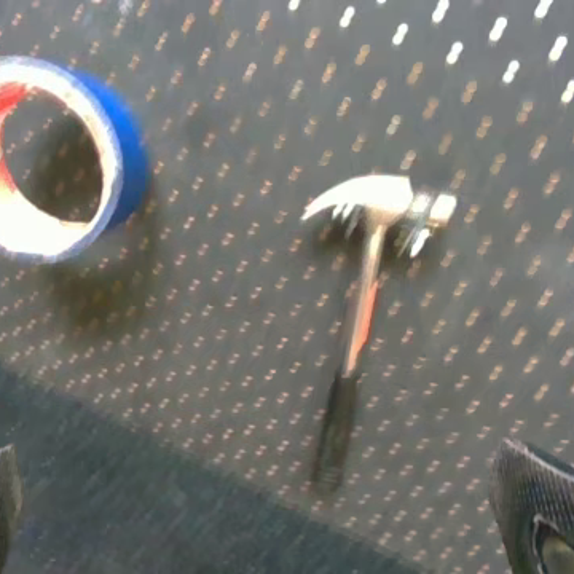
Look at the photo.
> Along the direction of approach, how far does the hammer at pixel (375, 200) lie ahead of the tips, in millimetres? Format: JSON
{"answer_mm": 177}
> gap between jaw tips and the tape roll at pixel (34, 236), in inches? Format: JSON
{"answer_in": 9.4}
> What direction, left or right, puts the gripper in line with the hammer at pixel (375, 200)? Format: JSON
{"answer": "right"}
